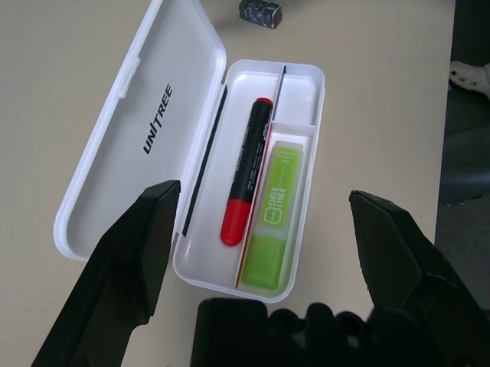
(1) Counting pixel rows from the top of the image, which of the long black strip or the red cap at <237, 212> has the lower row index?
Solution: the long black strip
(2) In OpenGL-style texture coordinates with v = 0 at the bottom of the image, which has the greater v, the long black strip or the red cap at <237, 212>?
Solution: the long black strip
